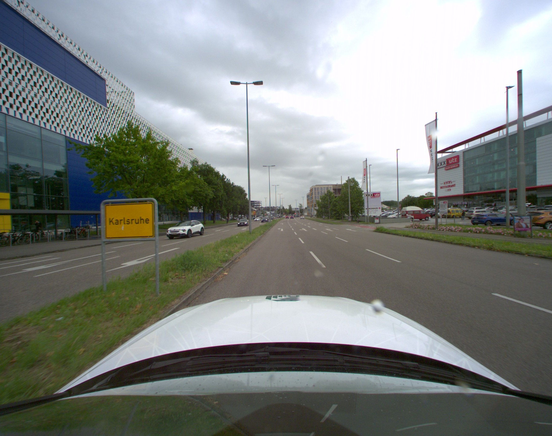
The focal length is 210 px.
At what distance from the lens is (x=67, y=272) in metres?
6.17

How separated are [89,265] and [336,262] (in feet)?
28.2

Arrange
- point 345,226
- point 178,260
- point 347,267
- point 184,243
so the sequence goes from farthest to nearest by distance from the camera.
point 345,226 > point 184,243 > point 347,267 > point 178,260

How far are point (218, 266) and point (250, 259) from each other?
1.67m

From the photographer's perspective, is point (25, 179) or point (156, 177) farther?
point (25, 179)

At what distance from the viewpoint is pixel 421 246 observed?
10.8 m

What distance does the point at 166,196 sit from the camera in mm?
31821

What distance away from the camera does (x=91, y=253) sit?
10.8 metres

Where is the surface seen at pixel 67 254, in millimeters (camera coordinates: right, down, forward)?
(-11294, 1984, 10983)

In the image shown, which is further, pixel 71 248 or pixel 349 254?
pixel 71 248

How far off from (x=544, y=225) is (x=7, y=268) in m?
34.4

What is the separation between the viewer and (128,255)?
9.00 metres

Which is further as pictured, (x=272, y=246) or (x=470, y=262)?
(x=272, y=246)

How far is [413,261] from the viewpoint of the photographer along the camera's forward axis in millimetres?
7245

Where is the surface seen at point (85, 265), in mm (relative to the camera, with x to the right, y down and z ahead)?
(-6785, 1686, 7190)

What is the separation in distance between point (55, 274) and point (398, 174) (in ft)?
147

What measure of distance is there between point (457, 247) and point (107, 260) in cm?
1546

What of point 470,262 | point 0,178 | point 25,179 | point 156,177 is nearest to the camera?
point 470,262

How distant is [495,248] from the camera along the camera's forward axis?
936 cm

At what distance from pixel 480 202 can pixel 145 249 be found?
101 meters

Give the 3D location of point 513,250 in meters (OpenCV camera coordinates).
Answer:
(9.83, 1.38, 8.69)

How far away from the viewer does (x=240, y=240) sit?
12.2m

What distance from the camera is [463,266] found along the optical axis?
6.33 meters
